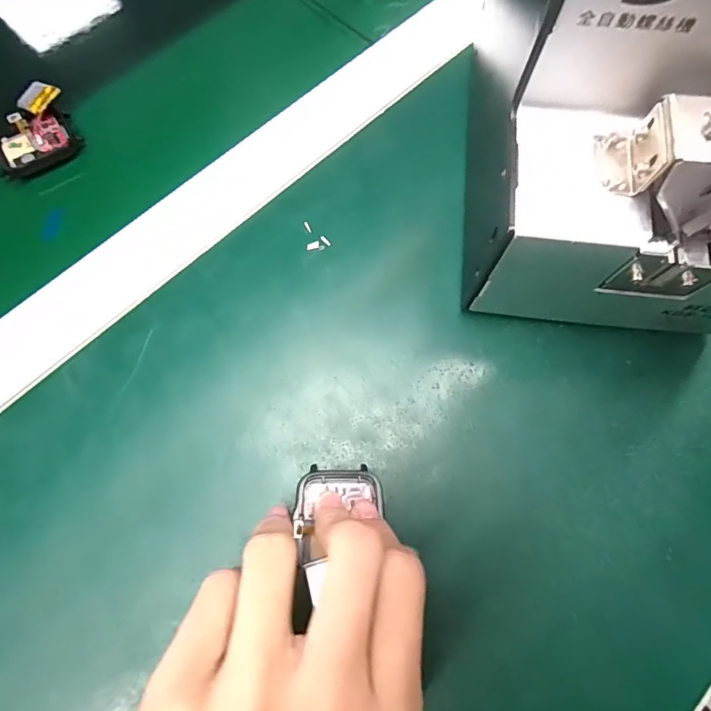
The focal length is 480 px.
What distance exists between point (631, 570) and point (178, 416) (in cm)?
21.4

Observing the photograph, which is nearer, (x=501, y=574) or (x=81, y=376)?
(x=501, y=574)

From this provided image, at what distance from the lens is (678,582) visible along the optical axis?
208 mm

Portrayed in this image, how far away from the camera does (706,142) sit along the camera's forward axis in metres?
0.152

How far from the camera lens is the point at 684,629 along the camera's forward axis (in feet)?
0.664

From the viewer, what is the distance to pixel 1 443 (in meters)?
0.225

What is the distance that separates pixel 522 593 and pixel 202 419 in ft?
0.537

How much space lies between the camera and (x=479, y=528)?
0.710 ft

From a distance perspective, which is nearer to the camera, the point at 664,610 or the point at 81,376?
the point at 664,610

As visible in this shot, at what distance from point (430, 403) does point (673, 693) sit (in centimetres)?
14.7

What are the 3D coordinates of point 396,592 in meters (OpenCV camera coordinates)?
(0.013, 0.077, 0.157)

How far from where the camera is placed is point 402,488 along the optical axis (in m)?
0.219

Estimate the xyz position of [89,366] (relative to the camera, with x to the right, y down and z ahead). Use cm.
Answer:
(-13.3, 0.5, 23.7)

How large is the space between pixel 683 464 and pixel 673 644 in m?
0.075

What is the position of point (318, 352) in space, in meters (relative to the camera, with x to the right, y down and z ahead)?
(-0.018, -0.002, 0.238)

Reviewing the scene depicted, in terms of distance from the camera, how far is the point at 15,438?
8.87 inches

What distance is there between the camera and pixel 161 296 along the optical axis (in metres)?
0.247

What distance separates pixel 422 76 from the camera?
0.923 ft

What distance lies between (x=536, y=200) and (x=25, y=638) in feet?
0.892

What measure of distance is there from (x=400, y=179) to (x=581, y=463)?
17.0 centimetres

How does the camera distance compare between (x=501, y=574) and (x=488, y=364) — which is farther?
(x=488, y=364)
